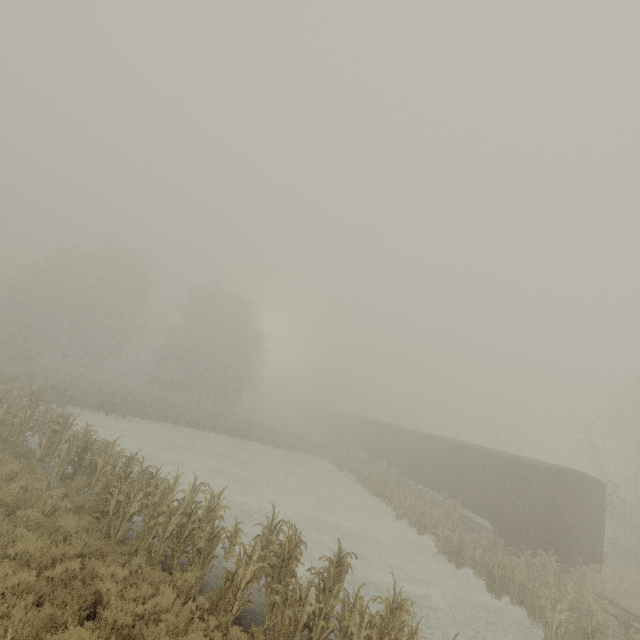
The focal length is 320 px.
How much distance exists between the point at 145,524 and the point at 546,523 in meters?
17.0

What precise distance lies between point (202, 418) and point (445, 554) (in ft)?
77.0

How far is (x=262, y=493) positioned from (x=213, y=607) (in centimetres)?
1194

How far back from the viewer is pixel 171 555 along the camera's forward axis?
894 centimetres

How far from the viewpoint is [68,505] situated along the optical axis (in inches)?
382

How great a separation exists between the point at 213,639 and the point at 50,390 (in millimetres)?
28512

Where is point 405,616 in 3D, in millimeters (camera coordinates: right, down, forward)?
(2107, 7308, 7887)

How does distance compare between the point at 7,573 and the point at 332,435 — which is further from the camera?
the point at 332,435

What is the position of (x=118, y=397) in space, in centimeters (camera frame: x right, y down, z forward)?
(-1684, 648, 2675)

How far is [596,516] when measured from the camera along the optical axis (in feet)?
51.1

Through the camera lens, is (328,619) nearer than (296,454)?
Yes

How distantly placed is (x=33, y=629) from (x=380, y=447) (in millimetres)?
31274

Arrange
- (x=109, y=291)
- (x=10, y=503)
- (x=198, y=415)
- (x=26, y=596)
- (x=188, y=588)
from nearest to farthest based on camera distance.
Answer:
(x=26, y=596)
(x=188, y=588)
(x=10, y=503)
(x=198, y=415)
(x=109, y=291)

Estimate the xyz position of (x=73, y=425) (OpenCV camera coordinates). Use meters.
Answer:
(-10.80, 4.62, 14.02)

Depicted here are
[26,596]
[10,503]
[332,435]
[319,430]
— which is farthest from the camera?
[319,430]

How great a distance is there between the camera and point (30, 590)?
630cm

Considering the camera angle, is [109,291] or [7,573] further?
[109,291]

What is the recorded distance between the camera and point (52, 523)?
27.0 feet

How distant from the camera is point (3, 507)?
8.52 m
